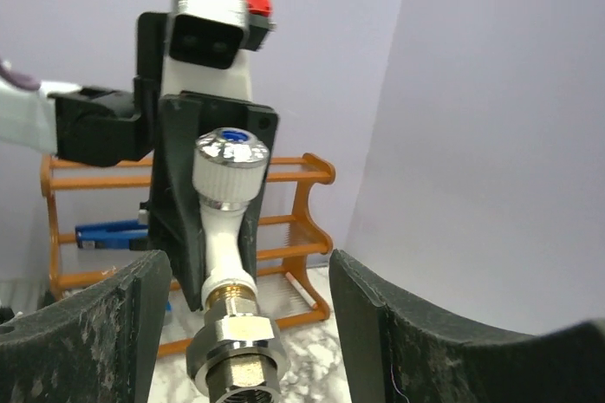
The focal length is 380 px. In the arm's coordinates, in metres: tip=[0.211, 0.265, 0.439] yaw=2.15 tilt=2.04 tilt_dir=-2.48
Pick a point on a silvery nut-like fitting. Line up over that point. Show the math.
Silvery nut-like fitting: at (232, 155)
Going straight down, the gripper lands at: (239, 311)
Offset right in the image ≈ -0.013 m
Offset up in the image ≈ 0.055 m
Image right, in the arm's axes = (cos(yaw), sin(yaw)) = (cos(2.15), sin(2.15)) = (-0.547, 0.837)
Image up, in the arm's axes = (-sin(yaw), cos(yaw)) = (-0.837, -0.547)
Move = offset right * image right + offset up * image up = -0.013 * (-0.547, 0.837) + 0.055 * (-0.837, -0.547) = (-0.039, -0.041) m
Target = tip + move = (0.211, 0.265) + (-0.039, -0.041) = (0.172, 0.224) m
Length of the move = sqrt((-0.039)^2 + (-0.041)^2) = 0.057 m
Already lined up (within 0.02 m)? 0.057 >= 0.02, so no
